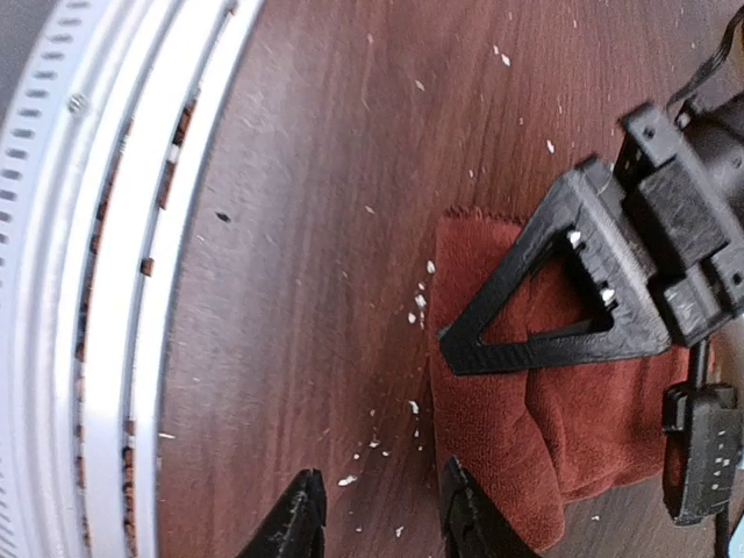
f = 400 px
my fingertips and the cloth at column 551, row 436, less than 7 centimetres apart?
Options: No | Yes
No
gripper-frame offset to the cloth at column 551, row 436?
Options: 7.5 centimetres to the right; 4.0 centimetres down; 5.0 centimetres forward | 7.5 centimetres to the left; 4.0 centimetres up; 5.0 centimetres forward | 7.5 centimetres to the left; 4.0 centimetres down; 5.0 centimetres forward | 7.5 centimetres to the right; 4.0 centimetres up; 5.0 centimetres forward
7.5 centimetres to the right; 4.0 centimetres down; 5.0 centimetres forward
